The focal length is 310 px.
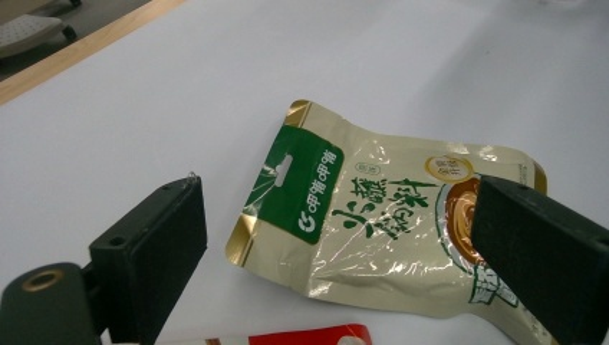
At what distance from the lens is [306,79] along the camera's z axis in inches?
10.97

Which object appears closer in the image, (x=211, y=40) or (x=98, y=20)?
(x=211, y=40)

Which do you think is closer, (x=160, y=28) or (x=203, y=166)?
(x=203, y=166)

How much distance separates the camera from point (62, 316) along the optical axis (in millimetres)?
51

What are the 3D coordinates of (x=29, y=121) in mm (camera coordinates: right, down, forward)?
(-254, -47, 286)

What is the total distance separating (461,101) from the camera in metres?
0.247

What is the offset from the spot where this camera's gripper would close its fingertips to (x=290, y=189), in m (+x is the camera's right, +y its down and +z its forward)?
(-0.018, 0.003, 0.079)

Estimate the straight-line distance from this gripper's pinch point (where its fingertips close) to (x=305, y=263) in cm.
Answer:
7.7

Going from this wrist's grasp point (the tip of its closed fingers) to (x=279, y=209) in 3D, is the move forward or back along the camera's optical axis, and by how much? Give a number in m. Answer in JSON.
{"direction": "forward", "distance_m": 0.070}

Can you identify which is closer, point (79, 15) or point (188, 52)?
point (188, 52)

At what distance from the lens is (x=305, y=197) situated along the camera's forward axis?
195 millimetres

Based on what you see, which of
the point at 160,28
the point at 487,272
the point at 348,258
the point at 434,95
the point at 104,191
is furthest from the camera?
the point at 160,28

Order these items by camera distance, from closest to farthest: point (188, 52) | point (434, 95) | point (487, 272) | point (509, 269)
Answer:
point (509, 269), point (487, 272), point (434, 95), point (188, 52)

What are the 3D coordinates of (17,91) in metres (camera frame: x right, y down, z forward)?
(-0.288, -0.082, 0.311)

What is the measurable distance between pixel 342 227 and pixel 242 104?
0.144 metres

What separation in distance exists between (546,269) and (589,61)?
0.933ft

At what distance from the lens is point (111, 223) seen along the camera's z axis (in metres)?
0.217

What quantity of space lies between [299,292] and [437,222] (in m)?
0.086

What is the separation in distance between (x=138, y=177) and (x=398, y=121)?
0.204 metres

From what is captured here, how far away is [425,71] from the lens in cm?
27.0

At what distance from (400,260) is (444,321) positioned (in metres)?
0.037

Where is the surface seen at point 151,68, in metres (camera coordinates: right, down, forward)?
(-0.154, -0.105, 0.312)

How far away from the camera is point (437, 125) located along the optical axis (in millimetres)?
236

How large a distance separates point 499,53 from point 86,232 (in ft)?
1.180

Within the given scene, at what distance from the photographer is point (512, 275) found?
8.1 cm

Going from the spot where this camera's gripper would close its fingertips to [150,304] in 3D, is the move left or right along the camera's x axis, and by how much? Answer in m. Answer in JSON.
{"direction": "left", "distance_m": 0.043}

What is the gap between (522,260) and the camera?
0.077 metres
